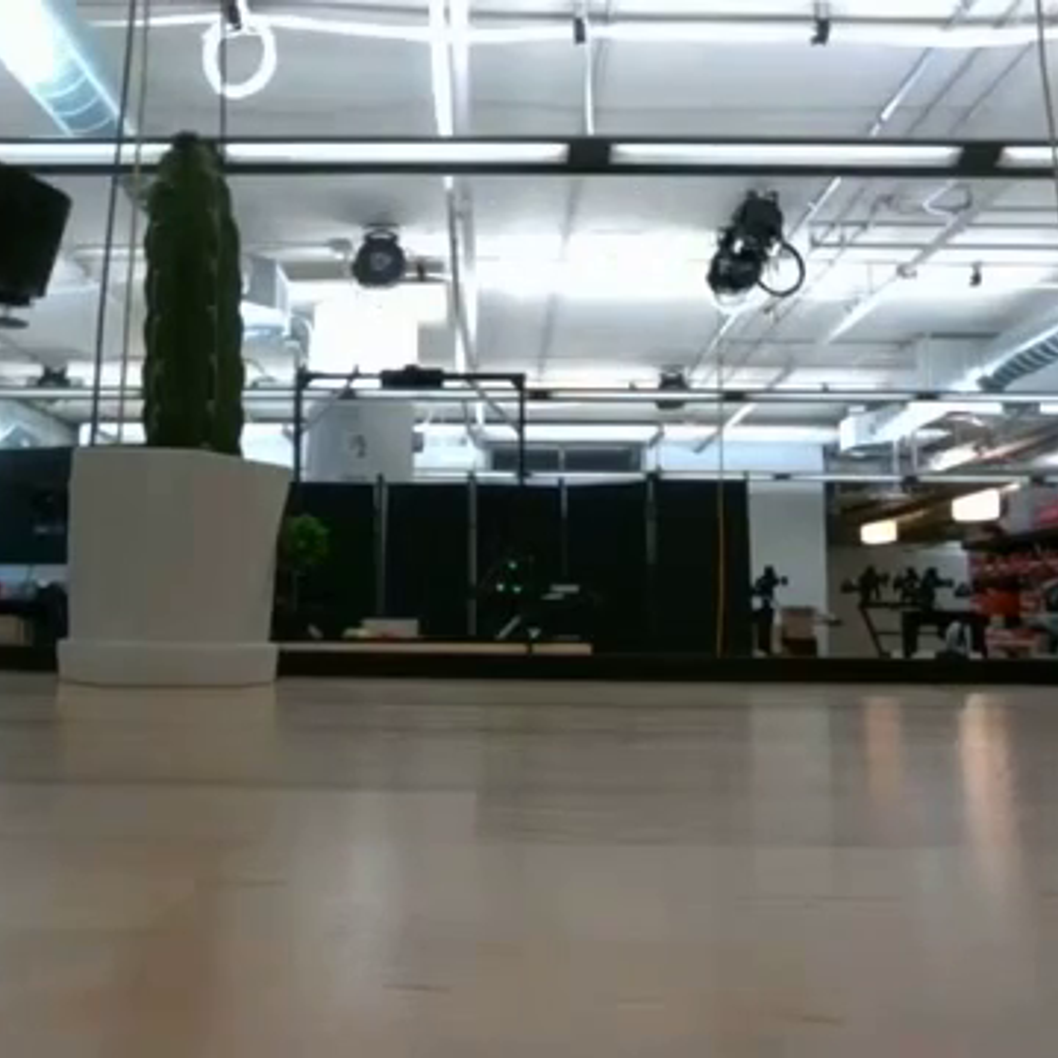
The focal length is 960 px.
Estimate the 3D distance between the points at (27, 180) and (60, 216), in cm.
1.3
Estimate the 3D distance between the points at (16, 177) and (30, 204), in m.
0.008
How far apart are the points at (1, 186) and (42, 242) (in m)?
0.018
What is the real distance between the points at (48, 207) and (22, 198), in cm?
0.7
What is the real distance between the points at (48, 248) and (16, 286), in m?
0.027
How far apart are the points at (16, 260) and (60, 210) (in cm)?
2.1
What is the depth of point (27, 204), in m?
0.276
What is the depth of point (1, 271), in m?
0.274
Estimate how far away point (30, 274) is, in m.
0.279
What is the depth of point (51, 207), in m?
0.280
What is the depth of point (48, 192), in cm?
27.9
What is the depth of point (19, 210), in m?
0.275
